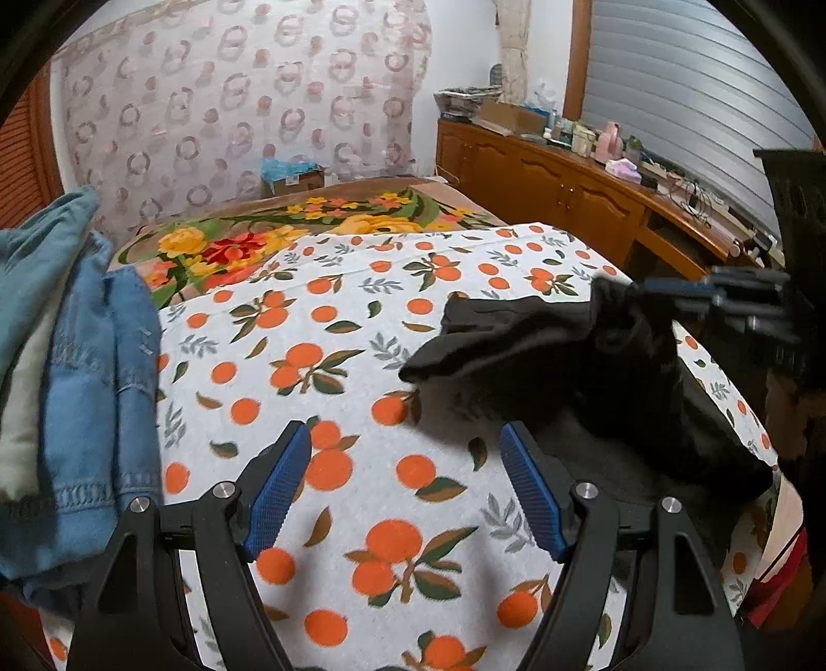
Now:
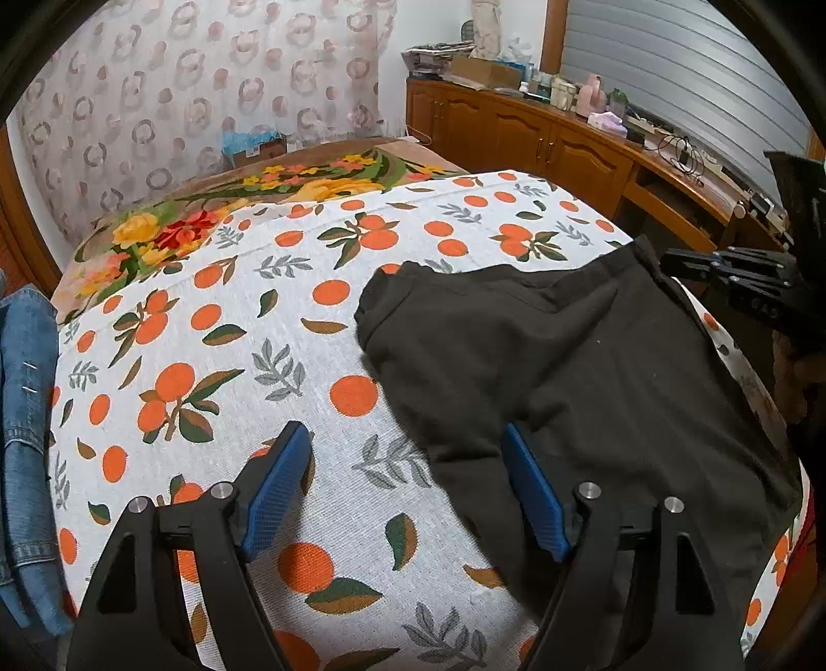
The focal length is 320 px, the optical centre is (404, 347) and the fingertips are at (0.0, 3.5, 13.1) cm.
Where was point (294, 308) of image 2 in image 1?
[395, 314]
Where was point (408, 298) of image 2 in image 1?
[478, 312]
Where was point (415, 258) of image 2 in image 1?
[474, 289]
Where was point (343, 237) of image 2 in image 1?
[422, 269]
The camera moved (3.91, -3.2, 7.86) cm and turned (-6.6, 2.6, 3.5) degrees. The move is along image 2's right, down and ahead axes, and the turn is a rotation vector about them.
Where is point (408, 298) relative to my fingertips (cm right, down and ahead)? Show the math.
Match in image 1: (478, 312)
Lens distortion: small
Without the rotation = (478, 312) rotated by (6.6, -2.6, -3.5) degrees = (461, 270)
Parallax in x = 461 − 408 = 53 px
Pixels from centre = 461 − 404 = 57 px
Depth = (focal length × move right − pixels from centre × move ahead) / parallax = (320 × 3.91 − 57 × 7.86) / 53 = (1251.2 − 448.02) / 53 = 803.18 / 53 = 15.2 cm
Right of the camera = (x − centre x) × depth / focal length = (408 − 404) × 15.2 / 320 = 0.2 cm
Down from the camera = (y − centre y) × depth / focal length = (298 − 347) × 15.2 / 320 = -2.3 cm
Offset = (right, down, depth) − fingertips = (0.2, -2.3, 15.2) − (0.0, 3.5, 13.1) = (0.2, -5.8, 2.1) cm
Is that point where the fingertips would close? no
